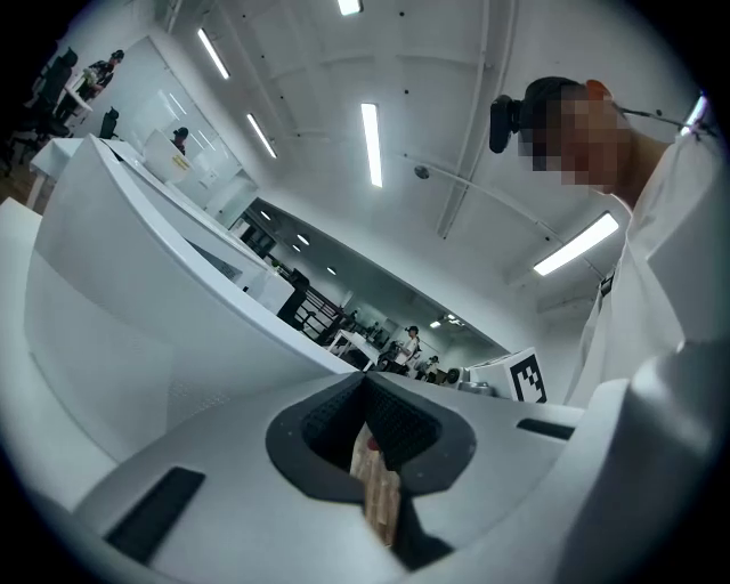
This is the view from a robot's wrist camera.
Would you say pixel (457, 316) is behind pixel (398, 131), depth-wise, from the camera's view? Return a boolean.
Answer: True
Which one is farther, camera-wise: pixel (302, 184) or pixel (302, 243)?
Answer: pixel (302, 243)
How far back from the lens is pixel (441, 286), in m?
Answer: 3.15
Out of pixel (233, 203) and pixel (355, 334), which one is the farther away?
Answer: pixel (233, 203)
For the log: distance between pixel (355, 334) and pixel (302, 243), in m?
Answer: 3.44
